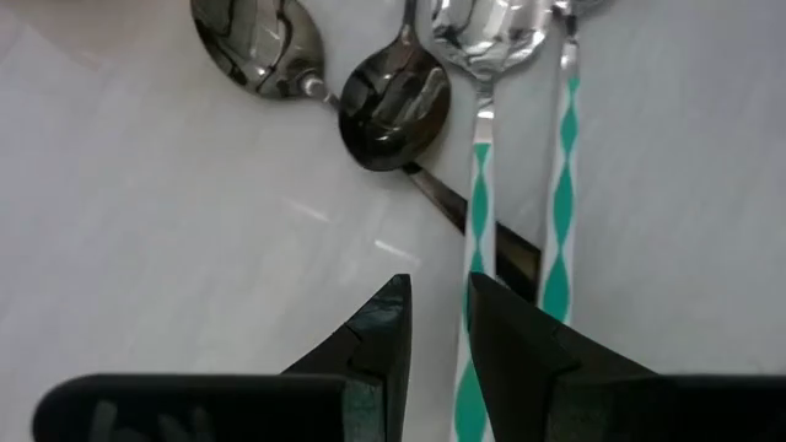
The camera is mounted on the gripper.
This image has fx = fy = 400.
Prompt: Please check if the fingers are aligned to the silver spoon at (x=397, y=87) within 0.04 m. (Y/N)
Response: N.

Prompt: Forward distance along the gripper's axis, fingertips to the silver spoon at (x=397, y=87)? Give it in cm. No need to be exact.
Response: 5 cm forward.

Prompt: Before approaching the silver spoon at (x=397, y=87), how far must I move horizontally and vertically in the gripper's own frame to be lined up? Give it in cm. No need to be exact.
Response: 1 cm left, 5 cm up.

